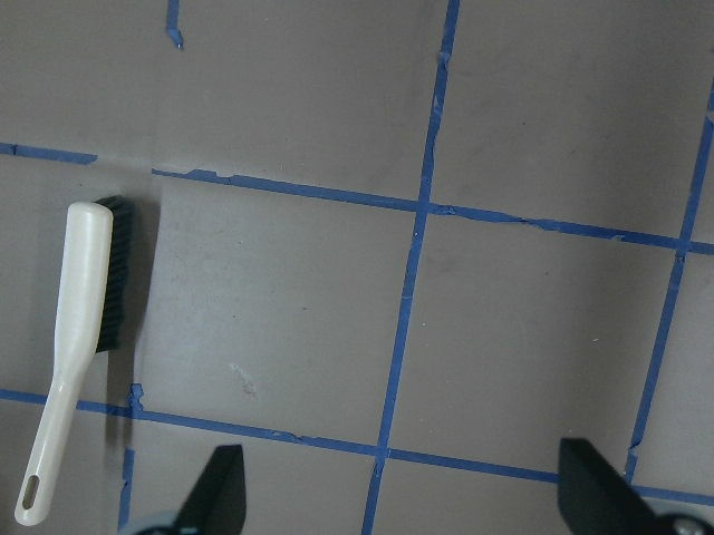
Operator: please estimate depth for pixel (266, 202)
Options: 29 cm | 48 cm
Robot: 48 cm
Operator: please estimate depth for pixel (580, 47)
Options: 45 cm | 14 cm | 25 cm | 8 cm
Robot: 45 cm
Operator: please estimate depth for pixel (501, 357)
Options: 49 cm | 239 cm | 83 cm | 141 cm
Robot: 49 cm
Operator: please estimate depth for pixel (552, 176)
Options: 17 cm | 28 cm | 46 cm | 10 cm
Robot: 46 cm
